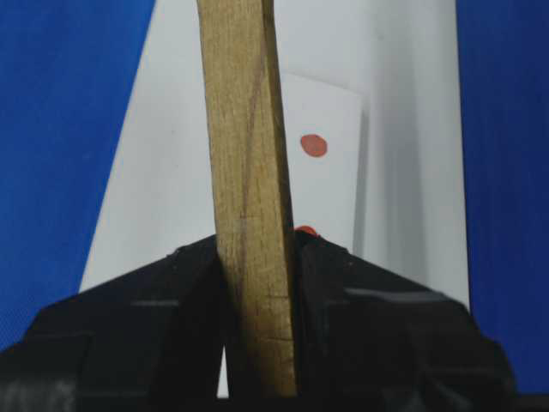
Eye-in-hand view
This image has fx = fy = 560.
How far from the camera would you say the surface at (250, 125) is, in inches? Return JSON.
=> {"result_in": 4.9}
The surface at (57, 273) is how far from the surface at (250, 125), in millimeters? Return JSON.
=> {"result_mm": 199}
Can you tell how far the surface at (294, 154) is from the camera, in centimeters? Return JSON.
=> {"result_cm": 33.1}
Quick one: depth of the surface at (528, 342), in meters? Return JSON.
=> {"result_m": 0.335}
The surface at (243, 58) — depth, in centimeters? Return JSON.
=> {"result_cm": 12.5}
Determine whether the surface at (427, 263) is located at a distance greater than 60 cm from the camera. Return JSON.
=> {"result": false}
